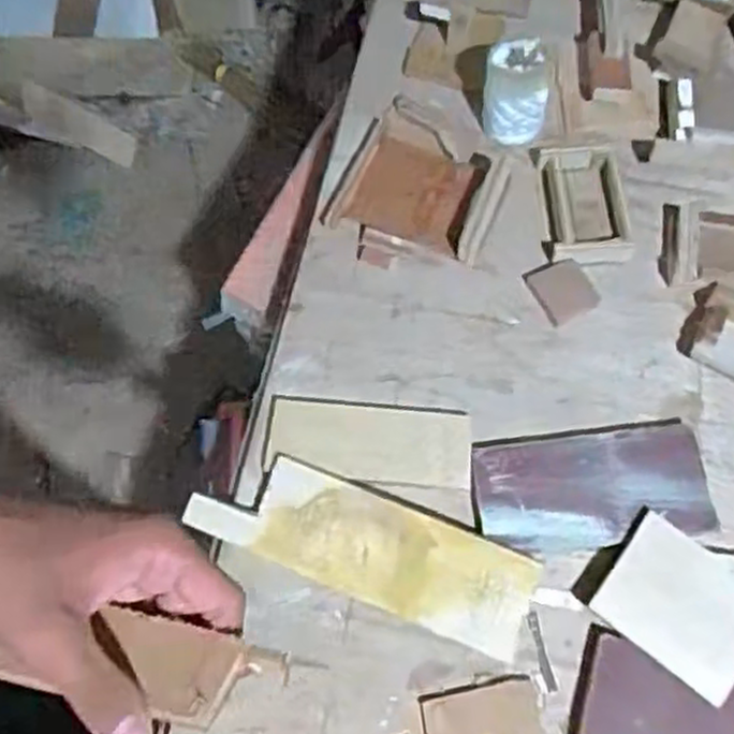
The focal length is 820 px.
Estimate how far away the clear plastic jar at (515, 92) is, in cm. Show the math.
Edge pixels: (520, 38), (512, 146)
Actual size ≈ 10.6 cm
Apparent size = √((520 − 512)² + (146 − 38)²) = 108 px
Depth = focal length × actual size / apparent size = 820 × 10.6 / 108 = 80.5 cm
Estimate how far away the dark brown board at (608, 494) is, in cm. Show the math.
Edge pixels: (473, 505), (706, 476)
Actual size ≈ 19.6 cm
Apparent size = √((706 − 473)² + (505 − 476)²) = 235 px
Depth = focal length × actual size / apparent size = 820 × 19.6 / 235 = 68.4 cm
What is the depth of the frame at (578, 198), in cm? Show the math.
Edge pixels: (583, 147), (583, 264)
Actual size ≈ 11.6 cm
Apparent size = 264 − 147 = 117 px
Depth = focal length × actual size / apparent size = 820 × 11.6 / 117 = 81.3 cm
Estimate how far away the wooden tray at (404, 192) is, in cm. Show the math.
Edge pixels: (353, 154), (493, 223)
Actual size ≈ 15.4 cm
Apparent size = √((493 − 353)² + (223 − 154)²) = 156 px
Depth = focal length × actual size / apparent size = 820 × 15.4 / 156 = 80.9 cm
